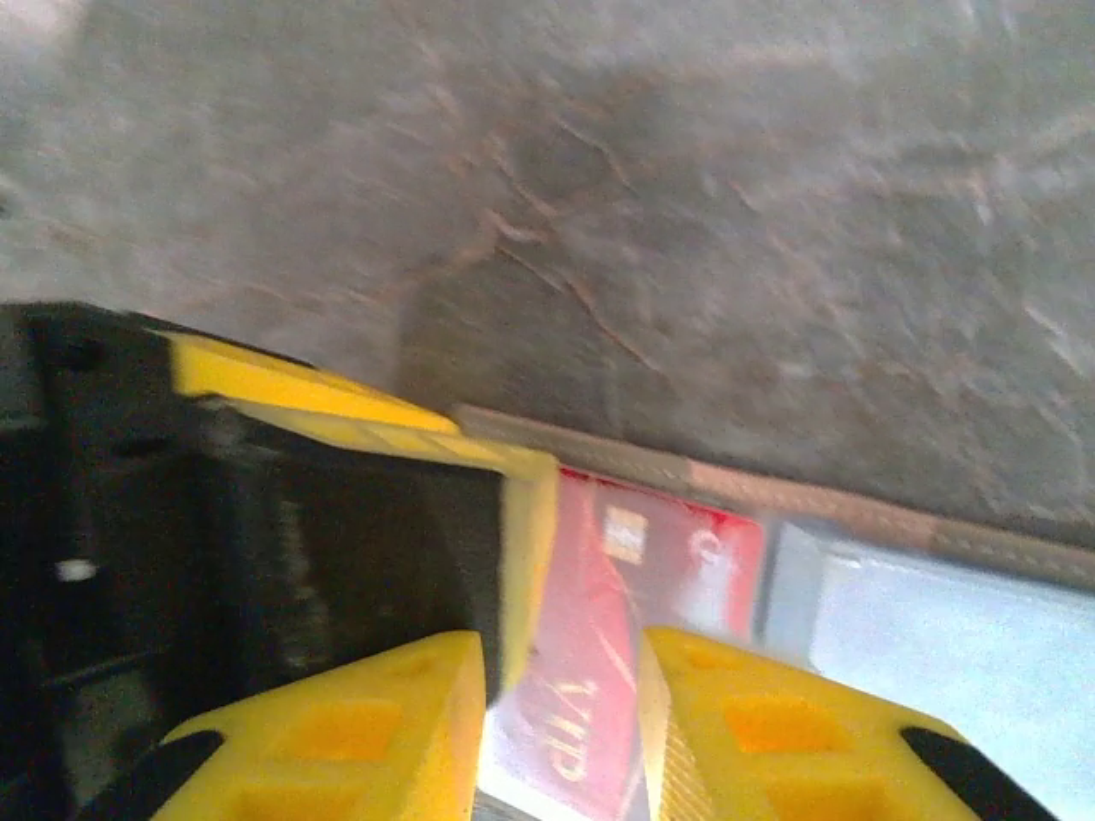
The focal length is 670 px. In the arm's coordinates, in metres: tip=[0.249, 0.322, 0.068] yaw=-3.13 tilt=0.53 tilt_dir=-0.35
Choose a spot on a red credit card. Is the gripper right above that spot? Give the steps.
Red credit card: pixel (644, 556)
Spot straight below the gripper: (665, 531)
Error right in the picture ≈ -0.004 m
Error up in the picture ≈ -0.007 m
Picture right, in the arm's axes = (cos(yaw), sin(yaw)) = (cos(-3.13), sin(-3.13)) = (-1.000, -0.012)
Picture up, in the arm's axes = (-sin(yaw), cos(yaw)) = (0.012, -1.000)
Move = error right * picture right + error up * picture up = -0.004 * (-1.000, -0.012) + (-0.007) * (0.012, -1.000) = (0.004, 0.007) m
Target = tip + move = (0.249, 0.322) + (0.004, 0.007) = (0.253, 0.329) m
Length of the move = sqrt(0.004^2 + 0.007^2) = 0.008 m
Lined up (within 0.02 m)? 0.008 < 0.02, so yes
